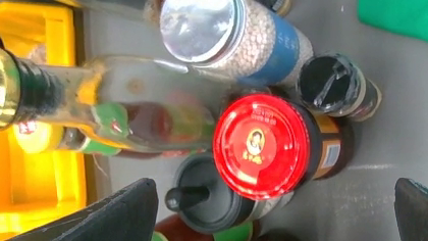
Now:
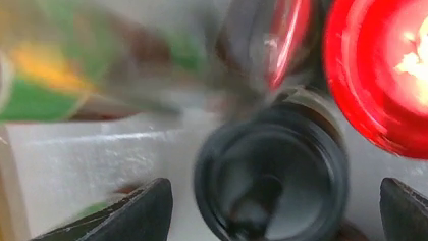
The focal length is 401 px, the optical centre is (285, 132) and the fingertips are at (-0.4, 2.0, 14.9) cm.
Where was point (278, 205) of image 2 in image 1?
[204, 201]
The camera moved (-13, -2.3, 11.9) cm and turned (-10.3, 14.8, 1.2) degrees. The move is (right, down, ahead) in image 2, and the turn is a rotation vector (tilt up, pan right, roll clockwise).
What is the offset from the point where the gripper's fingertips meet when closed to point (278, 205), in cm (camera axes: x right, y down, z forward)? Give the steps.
In image 1: (204, 201)
Lens distortion: small
Corrected for the turn = (204, 201) rotated by (10.3, -14.8, -1.2) degrees = (90, 134)
Shift in x = 90 − 278 = -188 px
Pixels from centre = 90 − 285 = -195 px
Depth = (focal length × move right − pixels from centre × move ahead) / shift = (401 × (-13) − (-195) × 11.9) / (-188) = (-5213 − (-2320.5)) / (-188) = -2892.5 / (-188) = 15.4 cm
Right of the camera = (x − centre x) × depth / focal length = (278 − 285) × 15.4 / 401 = -0.3 cm
Down from the camera = (y − centre y) × depth / focal length = (205 − 132) × 15.4 / 401 = 2.8 cm
From the fingertips = (right, down, depth) − fingertips = (-0.3, 2.8, 15.4) − (-0.4, 2.0, 14.9) = (0.1, 0.8, 0.5) cm
Would the fingertips close on that exact spot? yes
